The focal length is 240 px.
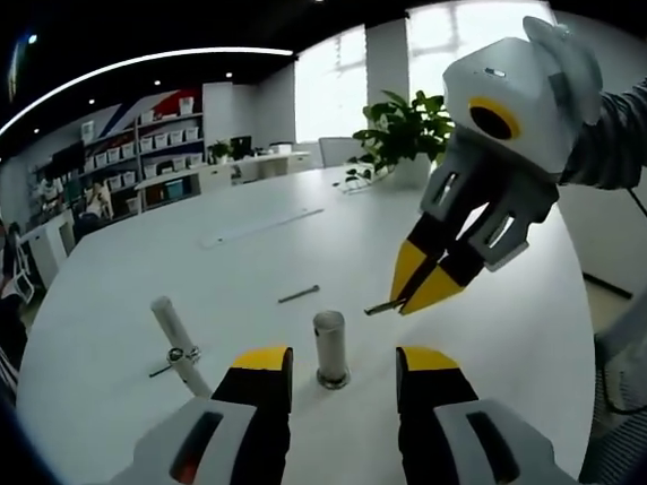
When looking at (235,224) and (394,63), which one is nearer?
(235,224)

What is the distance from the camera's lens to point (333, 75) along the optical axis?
3203mm

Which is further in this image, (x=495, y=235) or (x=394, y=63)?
(x=394, y=63)

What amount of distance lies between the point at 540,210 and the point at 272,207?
605mm

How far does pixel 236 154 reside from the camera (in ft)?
10.964

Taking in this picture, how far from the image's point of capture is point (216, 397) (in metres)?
0.064

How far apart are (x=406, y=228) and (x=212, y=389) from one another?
0.412 metres

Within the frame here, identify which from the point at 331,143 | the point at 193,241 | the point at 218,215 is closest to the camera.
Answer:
the point at 193,241

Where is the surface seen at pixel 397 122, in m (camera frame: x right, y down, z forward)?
(0.247, -0.412, 0.719)

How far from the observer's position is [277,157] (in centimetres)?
323.8

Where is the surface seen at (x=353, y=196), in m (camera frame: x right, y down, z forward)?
(0.088, -0.138, 0.698)

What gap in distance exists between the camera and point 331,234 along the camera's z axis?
43.6cm

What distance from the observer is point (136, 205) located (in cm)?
363.0

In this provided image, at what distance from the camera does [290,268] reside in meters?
0.330

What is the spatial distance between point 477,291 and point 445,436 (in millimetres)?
261

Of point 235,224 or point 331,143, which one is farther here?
point 331,143

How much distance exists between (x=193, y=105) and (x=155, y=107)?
0.916 metres

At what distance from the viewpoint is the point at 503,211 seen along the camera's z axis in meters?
0.108

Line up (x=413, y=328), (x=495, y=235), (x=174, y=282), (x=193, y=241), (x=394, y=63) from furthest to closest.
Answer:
1. (x=394, y=63)
2. (x=193, y=241)
3. (x=174, y=282)
4. (x=413, y=328)
5. (x=495, y=235)

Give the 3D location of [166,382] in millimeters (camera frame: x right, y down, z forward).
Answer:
(-142, 123, 152)

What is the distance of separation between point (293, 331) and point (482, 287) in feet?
0.768

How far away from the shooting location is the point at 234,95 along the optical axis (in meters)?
4.577

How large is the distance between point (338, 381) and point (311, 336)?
60mm
